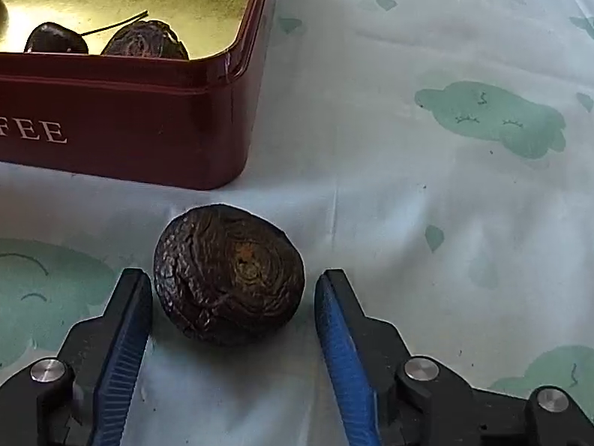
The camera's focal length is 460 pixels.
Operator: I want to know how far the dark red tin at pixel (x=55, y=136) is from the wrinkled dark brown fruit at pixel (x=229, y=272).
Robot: 75 millimeters
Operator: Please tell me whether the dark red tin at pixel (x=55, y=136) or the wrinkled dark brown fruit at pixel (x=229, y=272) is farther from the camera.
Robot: the dark red tin
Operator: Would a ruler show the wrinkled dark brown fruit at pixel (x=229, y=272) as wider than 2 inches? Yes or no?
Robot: no
